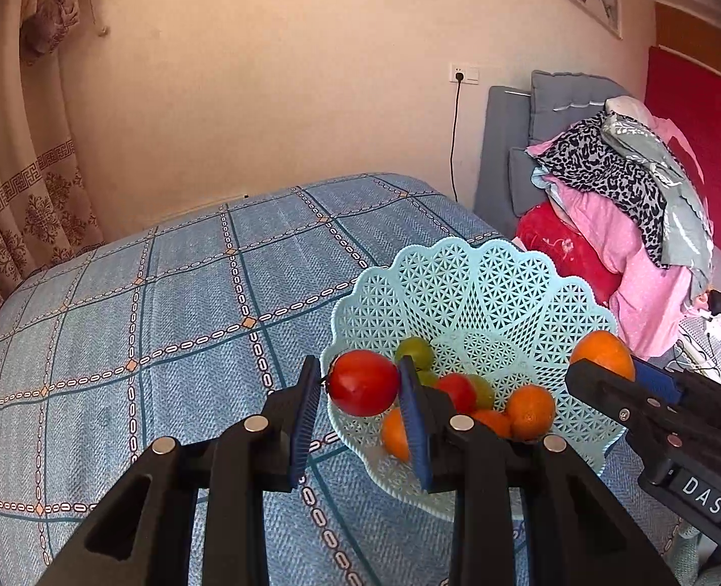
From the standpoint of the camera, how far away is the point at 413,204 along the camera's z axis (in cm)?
42.0

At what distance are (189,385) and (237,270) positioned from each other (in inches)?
5.83

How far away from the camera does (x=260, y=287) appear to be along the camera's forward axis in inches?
12.09

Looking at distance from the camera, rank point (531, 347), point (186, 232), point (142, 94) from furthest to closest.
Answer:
point (142, 94) → point (186, 232) → point (531, 347)

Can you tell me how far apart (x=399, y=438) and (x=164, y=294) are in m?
0.287

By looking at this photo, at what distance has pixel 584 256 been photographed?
1035mm

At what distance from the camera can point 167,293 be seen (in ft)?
0.978

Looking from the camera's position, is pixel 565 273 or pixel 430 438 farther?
pixel 565 273

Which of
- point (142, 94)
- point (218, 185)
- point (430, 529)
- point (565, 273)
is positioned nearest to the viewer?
point (430, 529)

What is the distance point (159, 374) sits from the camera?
0.741 ft

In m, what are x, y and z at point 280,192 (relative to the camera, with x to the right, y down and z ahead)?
(-0.133, -0.167, 0.488)

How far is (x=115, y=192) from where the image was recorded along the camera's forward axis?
0.805 meters

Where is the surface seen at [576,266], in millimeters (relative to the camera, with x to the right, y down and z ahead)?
(894, -104, 1061)

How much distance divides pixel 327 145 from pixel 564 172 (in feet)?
3.337

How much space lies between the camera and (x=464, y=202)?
1537mm

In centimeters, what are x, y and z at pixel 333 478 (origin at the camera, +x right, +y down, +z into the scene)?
(-1.7, 12.1, 17.6)

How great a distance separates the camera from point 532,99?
1.089m

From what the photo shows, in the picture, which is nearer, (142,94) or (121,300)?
(121,300)

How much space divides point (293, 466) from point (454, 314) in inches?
8.60

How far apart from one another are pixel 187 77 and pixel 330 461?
3.600 ft

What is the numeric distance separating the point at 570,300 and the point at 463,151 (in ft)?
4.437

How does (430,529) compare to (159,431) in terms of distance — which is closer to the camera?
(430,529)

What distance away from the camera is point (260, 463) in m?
0.068
